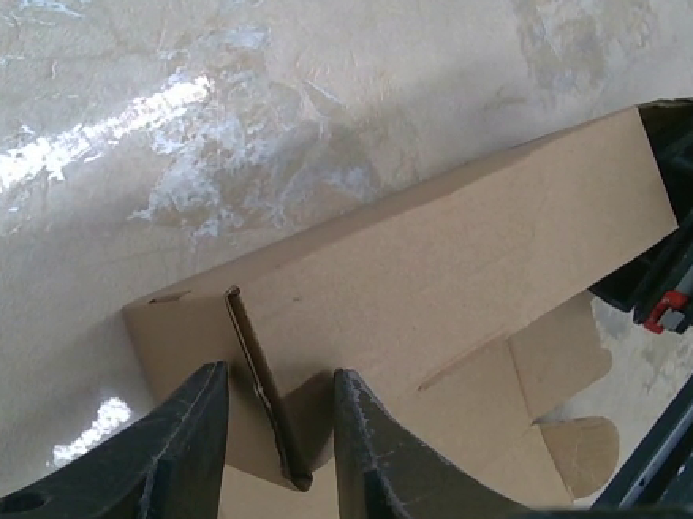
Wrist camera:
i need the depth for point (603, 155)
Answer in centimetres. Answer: 21.3 centimetres
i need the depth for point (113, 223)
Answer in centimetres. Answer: 20.7 centimetres
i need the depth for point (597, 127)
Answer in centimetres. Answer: 21.4 centimetres
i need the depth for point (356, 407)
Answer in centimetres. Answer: 11.2 centimetres
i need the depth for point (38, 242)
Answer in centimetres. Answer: 19.3 centimetres
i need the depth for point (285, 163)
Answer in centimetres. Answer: 24.8 centimetres
